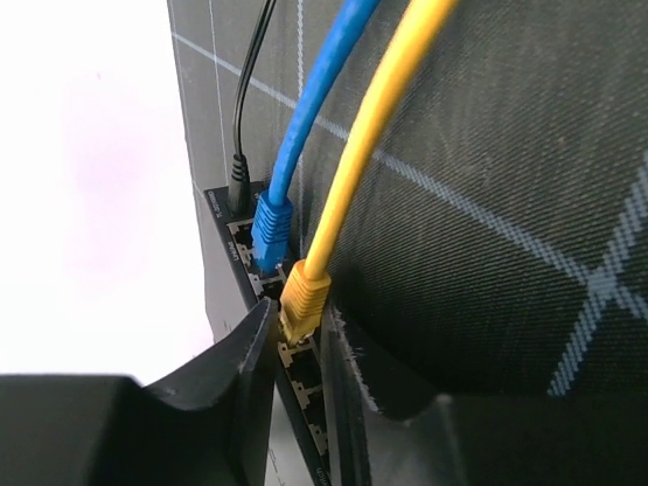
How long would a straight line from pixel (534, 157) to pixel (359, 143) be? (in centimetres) around 3.7 cm
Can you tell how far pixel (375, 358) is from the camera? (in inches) around 3.7 in
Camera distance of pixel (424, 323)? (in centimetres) around 10.6 cm
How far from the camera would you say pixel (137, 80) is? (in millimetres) around 363 mm
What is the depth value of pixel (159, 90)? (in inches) around 14.7 in
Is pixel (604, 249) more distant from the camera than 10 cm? nope
